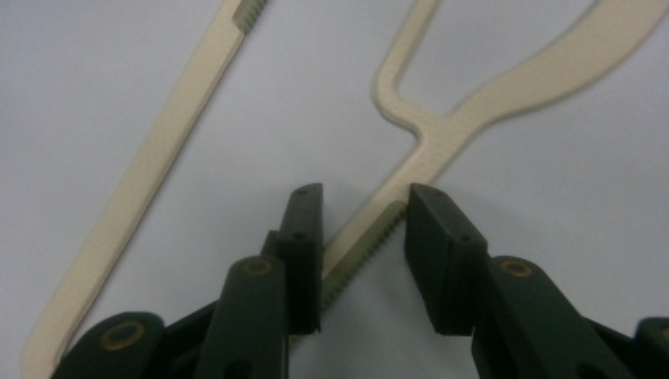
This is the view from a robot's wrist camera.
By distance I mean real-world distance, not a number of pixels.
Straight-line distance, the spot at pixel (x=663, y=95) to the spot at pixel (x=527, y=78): four centimetres.
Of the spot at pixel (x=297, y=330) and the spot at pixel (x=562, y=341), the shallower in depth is the spot at pixel (x=562, y=341).
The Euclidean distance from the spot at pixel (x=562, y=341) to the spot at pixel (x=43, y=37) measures seventeen centimetres.
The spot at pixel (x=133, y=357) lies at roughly five centimetres from the camera.
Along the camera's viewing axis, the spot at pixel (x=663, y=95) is eleven centimetres out.
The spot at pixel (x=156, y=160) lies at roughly twelve centimetres from the camera.
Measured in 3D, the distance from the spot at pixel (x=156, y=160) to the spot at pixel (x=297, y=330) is eight centimetres.
